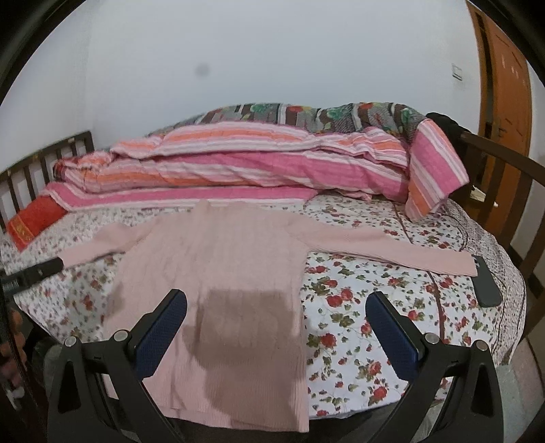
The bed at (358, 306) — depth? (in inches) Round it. ~11 inches
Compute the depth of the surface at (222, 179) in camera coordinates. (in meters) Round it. ~0.62 meters
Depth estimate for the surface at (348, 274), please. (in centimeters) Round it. ~32 centimeters
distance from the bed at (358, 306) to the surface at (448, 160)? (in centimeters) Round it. ~47 centimeters
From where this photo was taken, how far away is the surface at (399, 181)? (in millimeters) ~570 millimeters
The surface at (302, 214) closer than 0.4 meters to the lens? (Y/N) N
